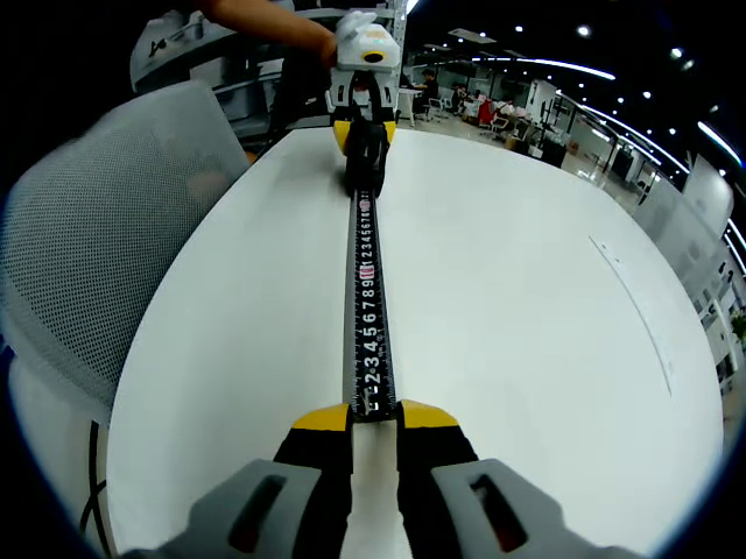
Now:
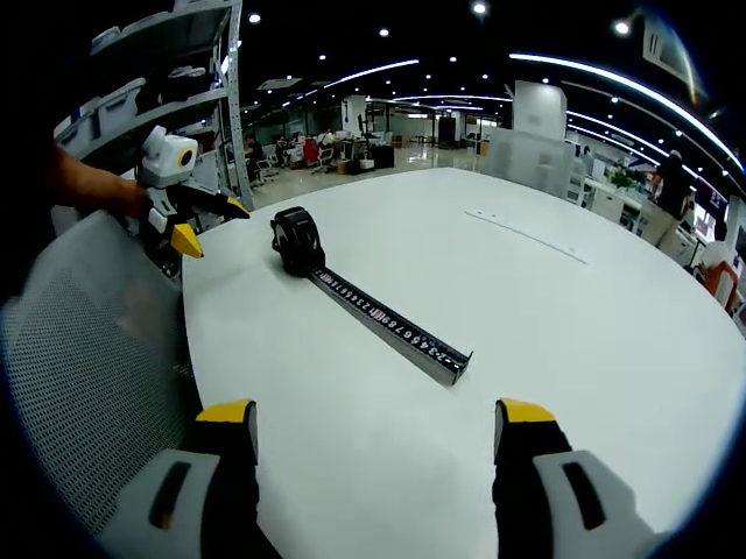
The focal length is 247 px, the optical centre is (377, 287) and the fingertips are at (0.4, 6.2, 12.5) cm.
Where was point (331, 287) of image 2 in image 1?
[359, 215]
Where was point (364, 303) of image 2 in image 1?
[368, 250]
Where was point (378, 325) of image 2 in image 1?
[354, 284]
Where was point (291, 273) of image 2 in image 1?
[346, 188]
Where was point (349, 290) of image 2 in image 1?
[370, 228]
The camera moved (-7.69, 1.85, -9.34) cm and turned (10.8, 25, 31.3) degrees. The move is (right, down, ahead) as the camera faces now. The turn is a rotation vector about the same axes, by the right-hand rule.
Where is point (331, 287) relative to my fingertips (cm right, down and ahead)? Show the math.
Same point in image 1: (359, 215)
Lens distortion: small
Corrected for the turn = (359, 215) rotated by (-10.8, -25, -31.3) degrees = (218, 308)
Parallax in x = 218 - 331 = -113 px
Pixels from centre = 218 - 377 = -159 px
Depth = (focal length × move right - pixels from centre × move ahead) / parallax = (247 × (-7.69) - (-159) × (-9.34)) / (-113) = (-1899.43 - 1485.06) / (-113) = -3384.49 / (-113) = 30.0 cm
Right of the camera ≈ -5.7 cm
Down from the camera ≈ -0.1 cm
From the fingertips = (right, down, depth) - fingertips = (-5.7, -0.1, 30.0) - (0.4, 6.2, 12.5) = (-6.1, -6.3, 17.5) cm
Between the fingers? no
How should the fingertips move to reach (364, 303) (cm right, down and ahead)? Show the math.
Same point in image 1: (368, 250)
Lens distortion: small
Corrected for the turn = (368, 250) rotated by (-10.8, -25, -31.3) degrees = (249, 337)
Parallax in x = 249 - 364 = -115 px
Pixels from centre = 249 - 377 = -128 px
Depth = (focal length × move right - pixels from centre × move ahead) / parallax = (247 × (-7.69) - (-128) × (-9.34)) / (-115) = (-1899.43 - 1195.52) / (-115) = -3094.95 / (-115) = 26.9 cm
Right of the camera = (x - centre x) × depth / focal length = (364 - 377) × 26.9 / 247 = -1.4 cm
Down from the camera = (y - centre y) × depth / focal length = (303 - 287) × 26.9 / 247 = 1.7 cm
From the fingertips = (right, down, depth) - fingertips = (-1.4, 1.7, 26.9) - (0.4, 6.2, 12.5) = (-1.8, -4.5, 14.4) cm
Between the fingers? no
